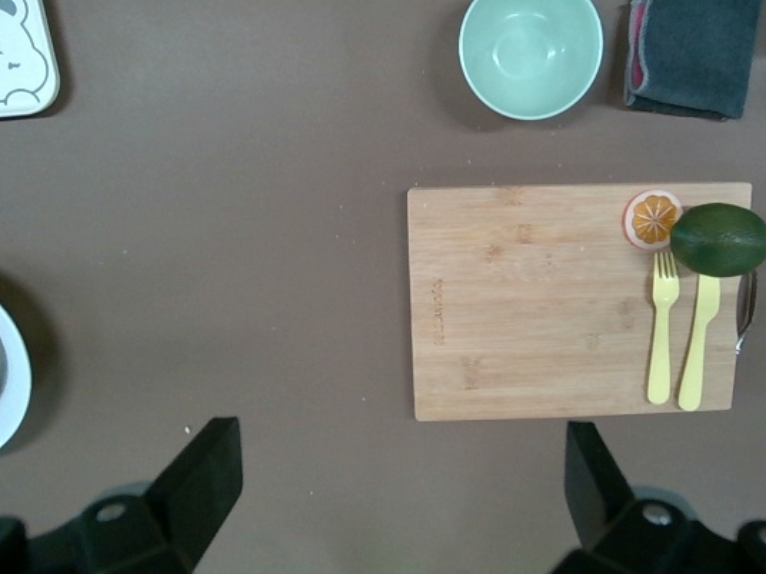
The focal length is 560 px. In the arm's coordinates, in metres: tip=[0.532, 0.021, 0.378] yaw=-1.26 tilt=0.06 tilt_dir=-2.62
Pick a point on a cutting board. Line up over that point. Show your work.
Cutting board: at (532, 310)
Where the gripper would land: (425, 230)
Error right in the image ≈ 0.104 m
Error up in the image ≈ -0.082 m
Image right, in the arm's axes = (cos(yaw), sin(yaw)) = (cos(-1.26), sin(-1.26)) = (0.306, -0.952)
Image up, in the arm's axes = (-sin(yaw), cos(yaw)) = (0.952, 0.306)
Move = error right × image right + error up × image up = 0.104 × (0.306, -0.952) + (-0.082) × (0.952, 0.306) = (-0.046, -0.124) m
New position = tip + move = (0.532, 0.021) + (-0.046, -0.124) = (0.486, -0.103) m
Distance to move = √((-0.046)² + (-0.124)²) = 0.132 m
Already lined up (within 0.02 m)? 0.132 ≥ 0.02, so no
